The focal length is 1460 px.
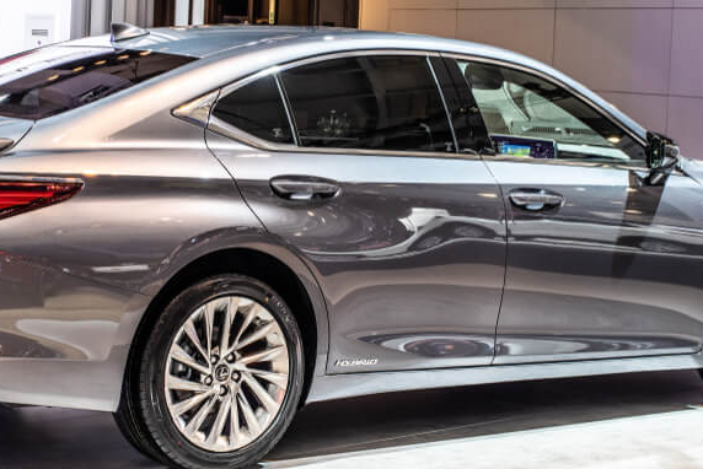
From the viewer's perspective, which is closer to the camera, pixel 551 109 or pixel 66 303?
pixel 66 303

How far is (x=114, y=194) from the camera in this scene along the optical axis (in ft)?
13.8

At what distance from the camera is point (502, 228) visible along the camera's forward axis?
16.7 ft

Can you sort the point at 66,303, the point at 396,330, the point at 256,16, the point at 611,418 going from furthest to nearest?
the point at 256,16
the point at 611,418
the point at 396,330
the point at 66,303

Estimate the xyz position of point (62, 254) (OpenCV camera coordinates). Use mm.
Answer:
(-816, 58, 4096)

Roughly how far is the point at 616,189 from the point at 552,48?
1177 cm

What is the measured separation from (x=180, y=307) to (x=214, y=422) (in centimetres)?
40

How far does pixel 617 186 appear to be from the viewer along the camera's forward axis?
552 cm

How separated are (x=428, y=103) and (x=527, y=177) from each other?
46cm

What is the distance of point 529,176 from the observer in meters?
5.23

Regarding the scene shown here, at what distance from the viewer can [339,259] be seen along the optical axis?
184 inches

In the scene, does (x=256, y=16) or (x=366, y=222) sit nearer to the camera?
(x=366, y=222)

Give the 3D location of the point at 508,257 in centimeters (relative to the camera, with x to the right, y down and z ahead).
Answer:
(54, 8, 511)

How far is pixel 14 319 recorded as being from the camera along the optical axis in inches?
159

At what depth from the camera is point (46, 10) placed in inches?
375

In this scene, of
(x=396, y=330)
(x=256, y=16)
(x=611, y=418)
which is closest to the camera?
(x=396, y=330)

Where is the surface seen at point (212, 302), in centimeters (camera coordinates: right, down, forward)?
(-42, 21, 441)

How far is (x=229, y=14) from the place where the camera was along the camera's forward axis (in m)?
23.4

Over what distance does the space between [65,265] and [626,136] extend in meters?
2.50

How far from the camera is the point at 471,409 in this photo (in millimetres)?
5845

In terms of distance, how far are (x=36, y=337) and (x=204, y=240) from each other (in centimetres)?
58

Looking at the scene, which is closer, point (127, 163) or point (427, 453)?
point (127, 163)

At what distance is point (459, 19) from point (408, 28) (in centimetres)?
102
